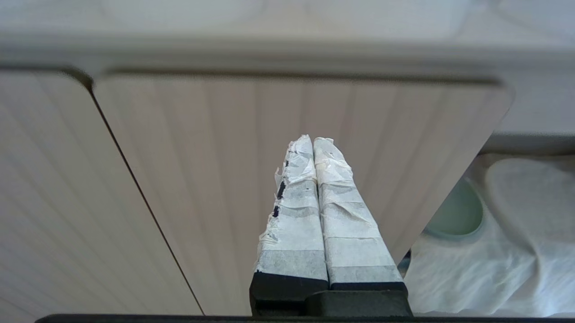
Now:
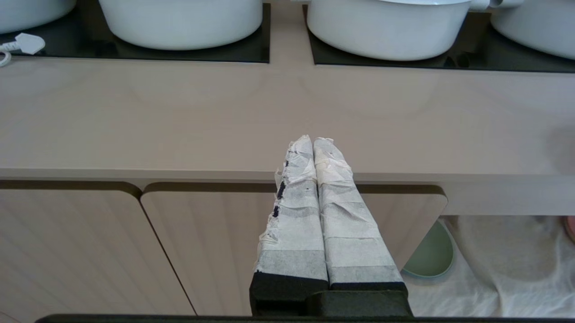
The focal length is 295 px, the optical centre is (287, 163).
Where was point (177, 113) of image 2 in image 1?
out of view
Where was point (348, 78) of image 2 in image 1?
out of view
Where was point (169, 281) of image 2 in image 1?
[150, 231]
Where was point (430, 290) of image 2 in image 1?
[458, 252]
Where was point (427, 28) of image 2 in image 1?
out of view
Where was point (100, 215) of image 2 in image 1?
[45, 123]
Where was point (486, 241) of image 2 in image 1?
[519, 200]
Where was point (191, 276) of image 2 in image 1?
[176, 224]
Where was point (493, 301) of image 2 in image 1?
[529, 266]
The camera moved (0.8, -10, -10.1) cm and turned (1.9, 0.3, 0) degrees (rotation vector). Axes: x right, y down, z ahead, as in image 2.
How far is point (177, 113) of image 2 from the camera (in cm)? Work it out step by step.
Same point in image 1: out of view, so can't triangulate
Depth by eye ≈ 42.1 cm
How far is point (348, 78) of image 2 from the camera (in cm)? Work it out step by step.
Same point in image 1: out of view, so can't triangulate
Depth by eye ≈ 51.8 cm
